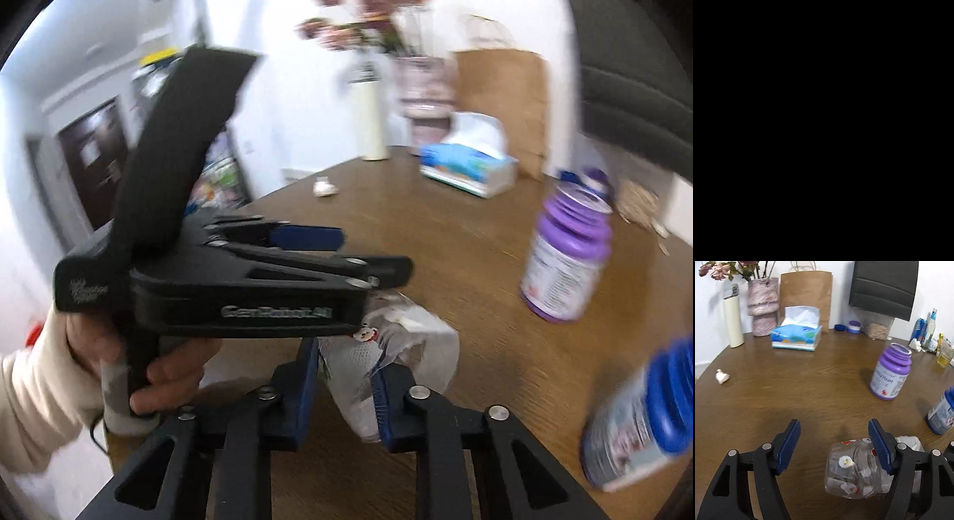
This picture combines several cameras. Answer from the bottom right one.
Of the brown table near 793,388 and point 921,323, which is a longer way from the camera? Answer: point 921,323
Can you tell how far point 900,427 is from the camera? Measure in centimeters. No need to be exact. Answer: 18
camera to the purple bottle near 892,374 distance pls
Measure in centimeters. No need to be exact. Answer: 18
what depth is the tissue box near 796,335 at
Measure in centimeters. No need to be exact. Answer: 31
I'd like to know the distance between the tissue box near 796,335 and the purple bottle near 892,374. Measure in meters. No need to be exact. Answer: 0.25
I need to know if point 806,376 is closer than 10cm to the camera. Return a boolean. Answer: False
